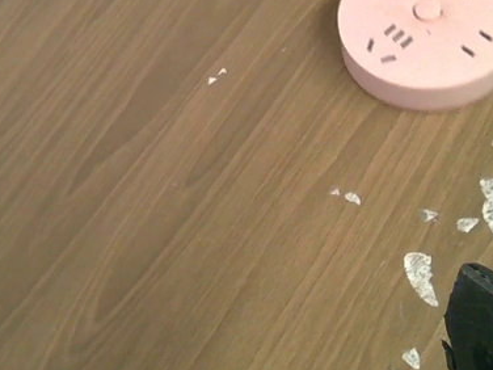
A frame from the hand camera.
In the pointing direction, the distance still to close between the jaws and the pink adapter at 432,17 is 20.7cm.
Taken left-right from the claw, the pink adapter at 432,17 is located 12.8cm to the right.
